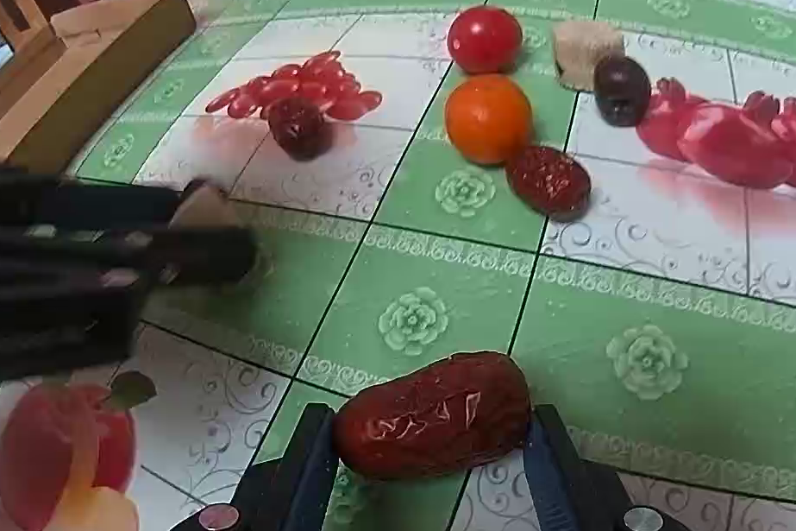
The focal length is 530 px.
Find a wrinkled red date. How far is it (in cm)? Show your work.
Position in the image: (433, 416)
Endpoints: (341, 457), (528, 387)
Span in pixels = √((528 - 341)² + (457 - 387)²) = 200 px
Real span ≈ 4.4 cm
Depth = focal length × real span / span in pixels = 530 × 4.4 / 200 = 11.7 cm
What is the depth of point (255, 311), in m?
0.167
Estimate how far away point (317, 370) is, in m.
0.151
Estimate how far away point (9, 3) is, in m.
1.477
